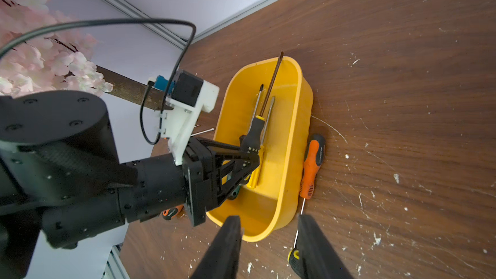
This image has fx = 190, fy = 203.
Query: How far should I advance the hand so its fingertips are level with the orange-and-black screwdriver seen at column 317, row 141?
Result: About 16.2cm.
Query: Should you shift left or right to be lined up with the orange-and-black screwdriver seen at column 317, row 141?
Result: Right, no doubt.
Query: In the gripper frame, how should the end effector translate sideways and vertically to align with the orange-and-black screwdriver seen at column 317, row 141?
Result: It's 7.7cm to the right and 5.8cm down in the gripper's frame.
